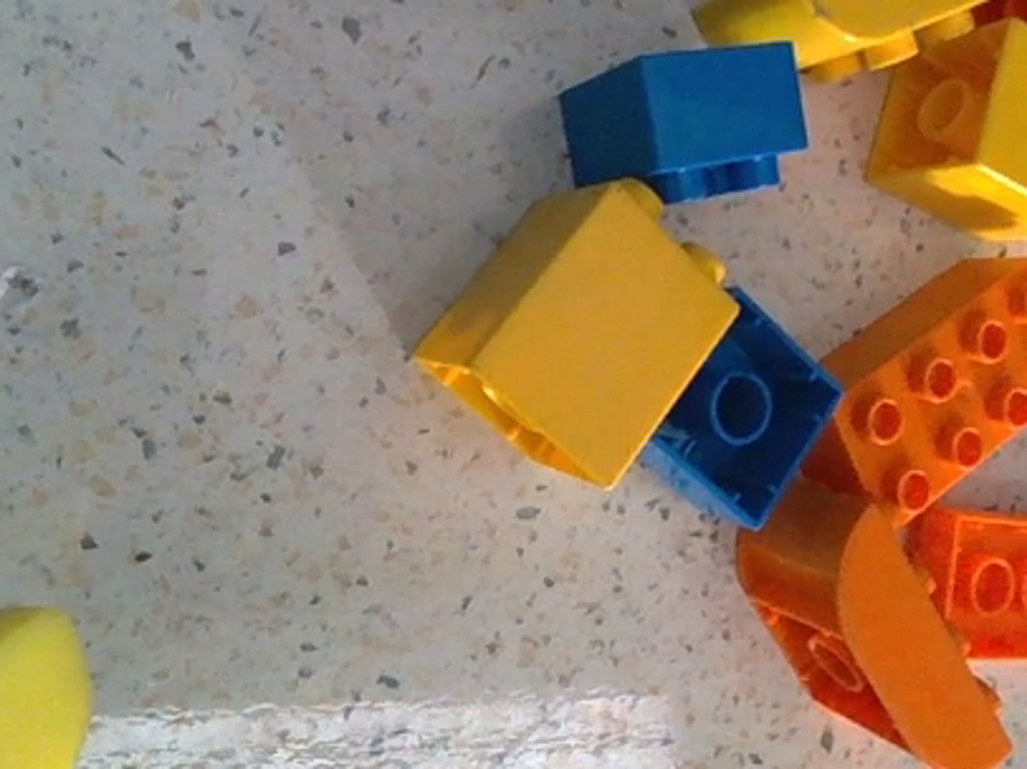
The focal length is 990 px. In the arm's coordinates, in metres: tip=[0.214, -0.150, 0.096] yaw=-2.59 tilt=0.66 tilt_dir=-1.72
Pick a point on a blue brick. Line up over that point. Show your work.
Blue brick: pixel (699, 125)
Where the gripper would land: (351, 509)
Gap right in the image ≈ 0.049 m
Gap up in the image ≈ 0.065 m
Image right, in the arm's axes = (cos(yaw), sin(yaw)) = (cos(-2.59), sin(-2.59)) = (-0.852, -0.524)
Image up, in the arm's axes = (-sin(yaw), cos(yaw)) = (0.524, -0.852)
Move = gap right * image right + gap up * image up = 0.049 * (-0.852, -0.524) + 0.065 * (0.524, -0.852) = (-0.008, -0.081) m
Goal = tip + move = (0.214, -0.150) + (-0.008, -0.081) = (0.206, -0.231) m
Distance to move = sqrt((-0.008)^2 + (-0.081)^2) = 0.081 m
Lined up already (within 0.02 m)? 0.081 >= 0.02, so no
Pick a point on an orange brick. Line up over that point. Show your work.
Orange brick: pixel (1020, 580)
Where the gripper would land: (351, 509)
Gap right in the image ≈ 0.148 m
Gap up in the image ≈ -0.025 m
Image right, in the arm's axes = (cos(yaw), sin(yaw)) = (cos(-2.59), sin(-2.59)) = (-0.852, -0.524)
Image up, in the arm's axes = (-sin(yaw), cos(yaw)) = (0.524, -0.852)
Move = gap right * image right + gap up * image up = 0.148 * (-0.852, -0.524) + (-0.025) * (0.524, -0.852) = (-0.139, -0.056) m
Goal = tip + move = (0.214, -0.150) + (-0.139, -0.056) = (0.075, -0.206) m
Distance to move = sqrt((-0.139)^2 + (-0.056)^2) = 0.150 m
Lined up already (within 0.02 m)? 0.150 >= 0.02, so no
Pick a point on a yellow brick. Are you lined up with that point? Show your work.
Yellow brick: pixel (583, 330)
Where the gripper would land: (351, 509)
Gap right in the image ≈ 0.029 m
Gap up in the image ≈ 0.032 m
Image right, in the arm's axes = (cos(yaw), sin(yaw)) = (cos(-2.59), sin(-2.59)) = (-0.852, -0.524)
Image up, in the arm's axes = (-sin(yaw), cos(yaw)) = (0.524, -0.852)
Move = gap right * image right + gap up * image up = 0.029 * (-0.852, -0.524) + 0.032 * (0.524, -0.852) = (-0.008, -0.042) m
Goal = tip + move = (0.214, -0.150) + (-0.008, -0.042) = (0.206, -0.192) m
Distance to move = sqrt((-0.008)^2 + (-0.042)^2) = 0.043 m
Lined up (within 0.02 m)? 0.043 >= 0.02, so no
